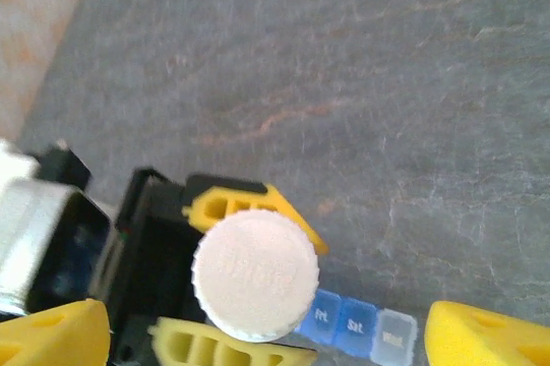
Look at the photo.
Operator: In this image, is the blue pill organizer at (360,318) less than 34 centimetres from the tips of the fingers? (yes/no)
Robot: Yes.
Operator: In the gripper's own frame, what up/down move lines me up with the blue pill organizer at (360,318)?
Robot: 16.6 centimetres down.
